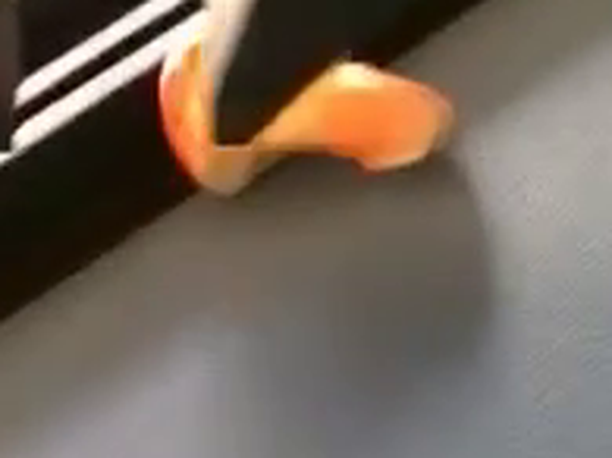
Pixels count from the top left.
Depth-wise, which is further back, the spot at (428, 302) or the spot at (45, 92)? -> the spot at (45, 92)
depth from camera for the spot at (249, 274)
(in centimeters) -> 12.8 cm
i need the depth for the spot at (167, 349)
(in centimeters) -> 12.3 cm
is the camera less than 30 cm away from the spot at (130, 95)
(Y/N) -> Y
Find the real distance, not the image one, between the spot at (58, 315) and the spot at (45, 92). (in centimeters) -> 3.3 cm
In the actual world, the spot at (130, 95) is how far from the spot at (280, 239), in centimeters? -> 3.0 cm
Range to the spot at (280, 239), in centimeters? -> 13.1 cm
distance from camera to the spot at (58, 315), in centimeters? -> 13.6 cm
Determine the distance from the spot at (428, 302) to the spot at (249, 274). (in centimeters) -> 2.5 cm
